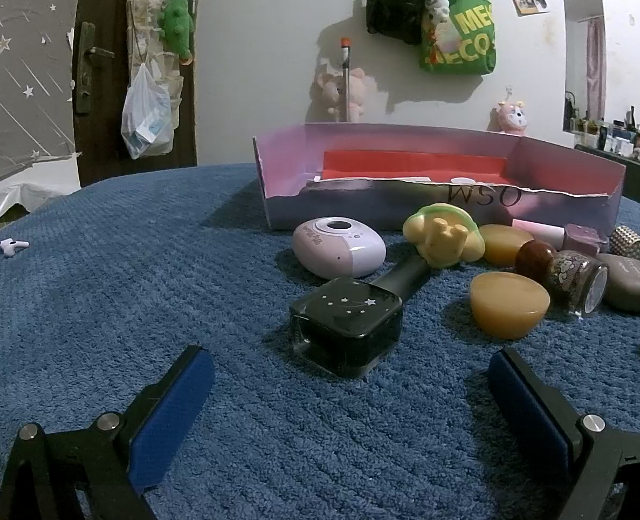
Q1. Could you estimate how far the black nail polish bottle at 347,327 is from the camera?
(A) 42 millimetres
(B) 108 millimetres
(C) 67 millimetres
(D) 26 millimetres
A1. B

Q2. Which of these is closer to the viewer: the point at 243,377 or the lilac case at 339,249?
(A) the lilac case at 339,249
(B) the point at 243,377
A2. B

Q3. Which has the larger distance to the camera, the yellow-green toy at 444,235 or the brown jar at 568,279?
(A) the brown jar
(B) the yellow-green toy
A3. B

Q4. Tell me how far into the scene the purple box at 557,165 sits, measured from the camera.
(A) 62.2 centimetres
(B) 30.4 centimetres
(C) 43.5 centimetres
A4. B

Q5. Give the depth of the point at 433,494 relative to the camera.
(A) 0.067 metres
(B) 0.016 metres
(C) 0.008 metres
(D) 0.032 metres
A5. A

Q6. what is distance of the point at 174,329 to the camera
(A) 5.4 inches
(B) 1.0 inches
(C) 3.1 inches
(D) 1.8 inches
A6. A

